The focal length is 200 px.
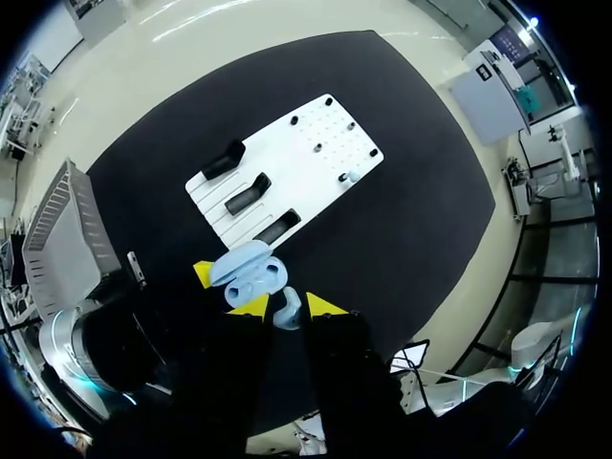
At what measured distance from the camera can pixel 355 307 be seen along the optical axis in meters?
0.290

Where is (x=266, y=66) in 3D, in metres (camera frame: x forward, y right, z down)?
(0.310, -0.056, -0.312)

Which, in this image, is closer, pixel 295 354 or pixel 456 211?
pixel 295 354

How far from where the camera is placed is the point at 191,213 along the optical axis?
26.7 cm

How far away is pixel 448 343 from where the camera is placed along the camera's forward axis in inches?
32.78

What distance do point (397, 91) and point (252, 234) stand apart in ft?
1.455

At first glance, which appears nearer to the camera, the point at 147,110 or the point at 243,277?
the point at 243,277

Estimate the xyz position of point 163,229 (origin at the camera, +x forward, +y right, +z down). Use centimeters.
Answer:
(25.8, -19.5, 1.0)

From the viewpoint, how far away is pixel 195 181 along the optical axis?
0.268 m

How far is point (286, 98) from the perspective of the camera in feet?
1.008

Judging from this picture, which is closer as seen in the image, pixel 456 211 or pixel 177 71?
pixel 177 71

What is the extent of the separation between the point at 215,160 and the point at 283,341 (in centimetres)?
28.0

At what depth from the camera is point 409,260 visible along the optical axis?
31.3 cm

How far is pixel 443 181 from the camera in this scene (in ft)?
1.128

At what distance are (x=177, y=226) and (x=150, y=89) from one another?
1.020ft

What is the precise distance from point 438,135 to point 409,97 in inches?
4.50

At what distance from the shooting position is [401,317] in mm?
302

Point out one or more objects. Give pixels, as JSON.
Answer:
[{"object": "pale blue earbud", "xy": [290, 302]}]
